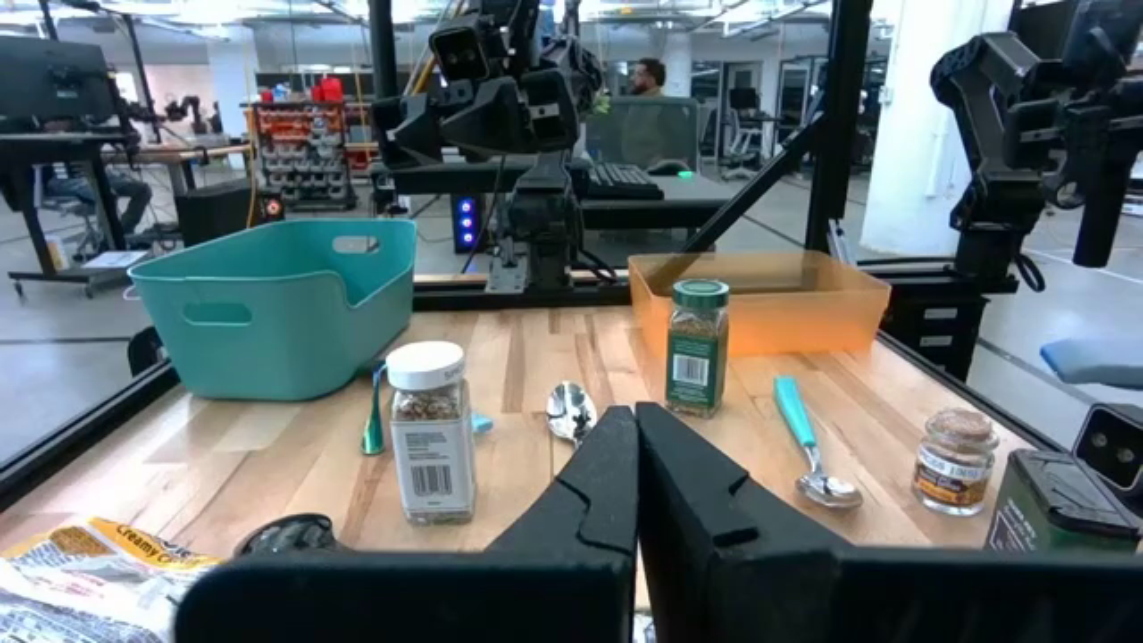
Of the teal handle at column 788, row 395 and the spice jar at column 431, row 422, which sits deeper in the scene? The teal handle
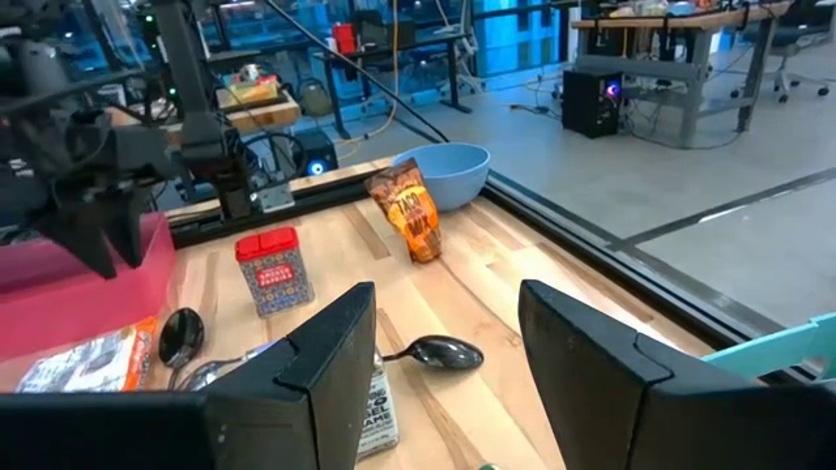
Of the blue bowl at column 451, row 162 and the small red spice tin at column 268, row 255, which sits deeper in the scene? The blue bowl
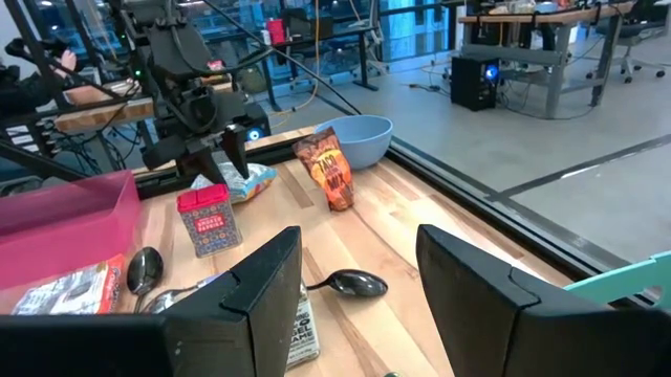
Of the orange snack packet at column 318, row 151 and the black spoon at column 145, row 267, which sits deeper in the scene? The orange snack packet
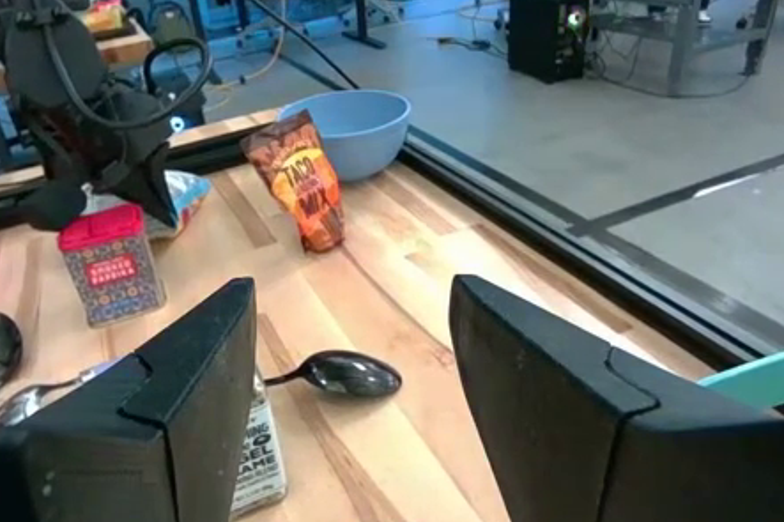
Of the small red spice tin at column 103, row 241 and the orange snack packet at column 284, row 151, which sits deeper in the scene? The orange snack packet
